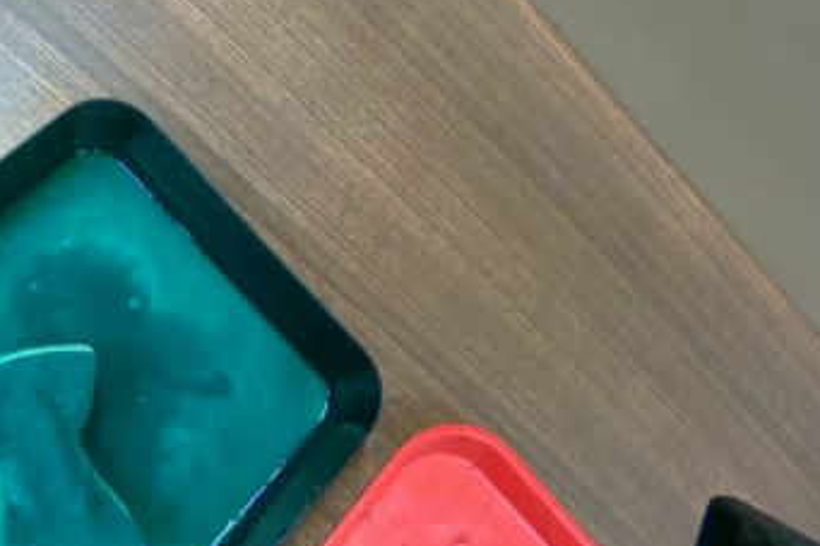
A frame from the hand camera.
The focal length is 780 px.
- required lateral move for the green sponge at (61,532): Left.
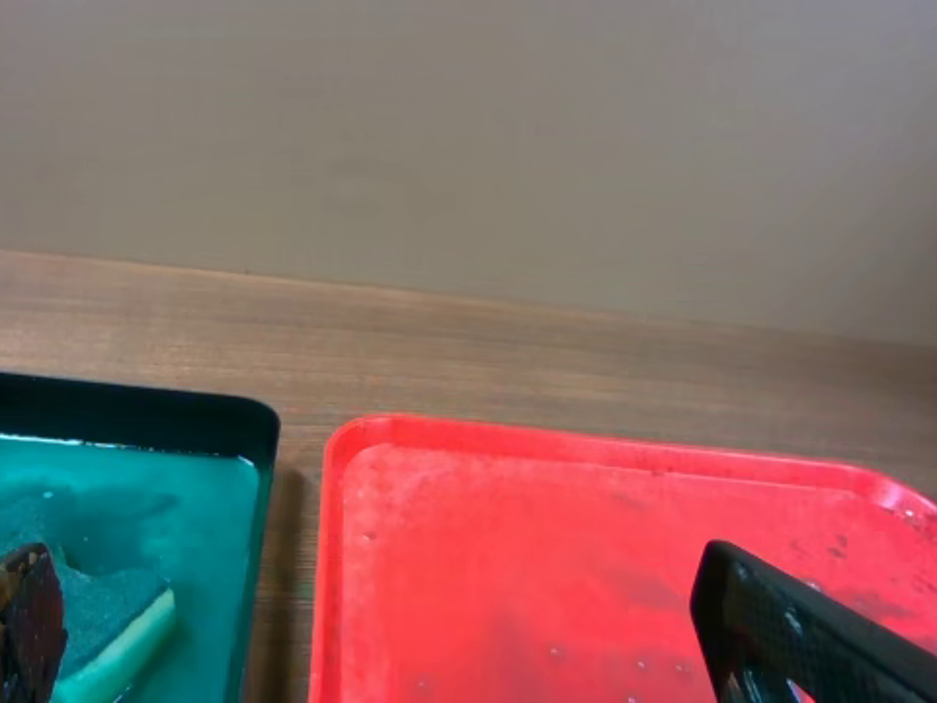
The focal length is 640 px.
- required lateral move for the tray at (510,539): Right.
